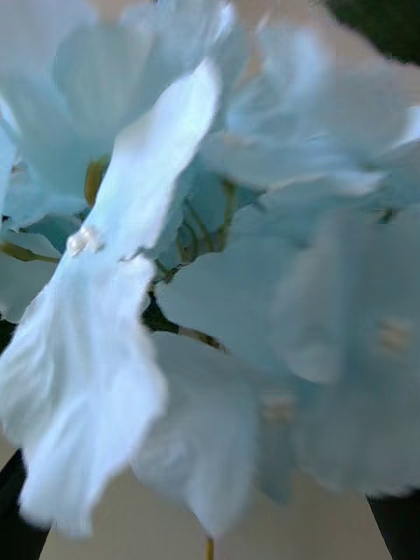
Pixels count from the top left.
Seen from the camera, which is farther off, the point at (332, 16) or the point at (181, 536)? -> the point at (332, 16)
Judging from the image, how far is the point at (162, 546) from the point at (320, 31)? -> 0.235 meters
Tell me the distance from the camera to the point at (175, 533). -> 0.134 meters
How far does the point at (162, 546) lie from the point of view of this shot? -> 0.133 meters
